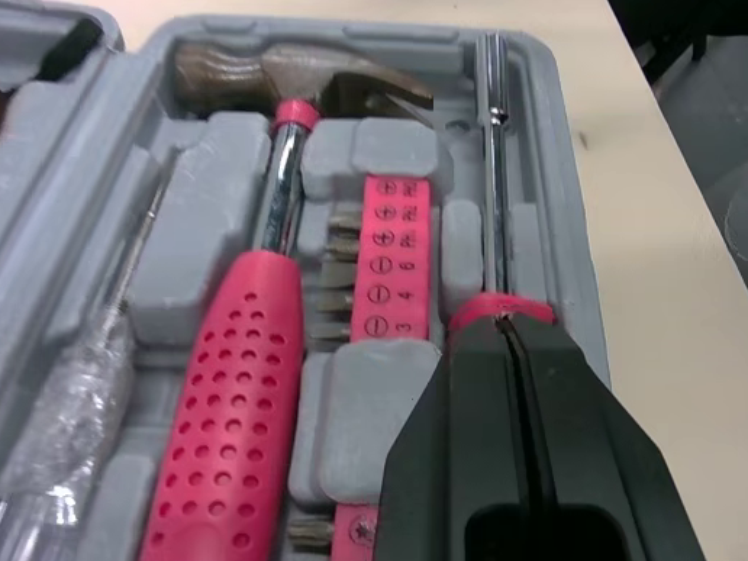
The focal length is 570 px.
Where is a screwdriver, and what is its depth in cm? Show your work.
Position in the image: (61, 451)
Endpoints: (43, 387), (124, 415)
Span in pixels = sqrt((124 - 43)^2 + (415 - 387)^2) = 86 px
Real span: about 1.6 cm
Distance from the camera = focal length * real span / span in pixels = 570 * 1.6 / 86 = 10.6 cm
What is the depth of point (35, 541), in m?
0.094
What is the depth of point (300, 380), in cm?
11.4
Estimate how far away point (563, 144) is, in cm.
14.7
